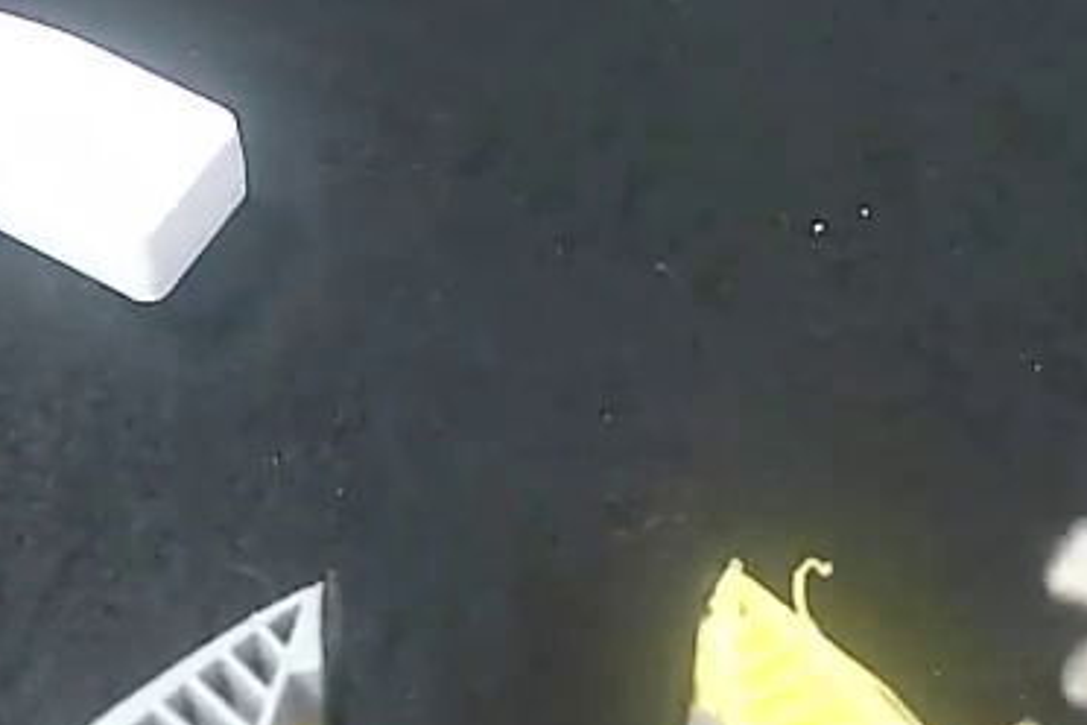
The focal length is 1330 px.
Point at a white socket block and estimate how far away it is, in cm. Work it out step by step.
Position in the image: (68, 147)
Opposite edges: (20, 238), (113, 53)
Apparent size = sqrt((113 - 20)**2 + (238 - 53)**2) = 207 px
Actual size ~ 3.3 cm
Distance from the camera = focal length * actual size / apparent size = 1330 * 3.3 / 207 = 21.2 cm
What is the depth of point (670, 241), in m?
0.23
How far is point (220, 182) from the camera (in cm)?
21.1
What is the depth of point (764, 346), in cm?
21.9
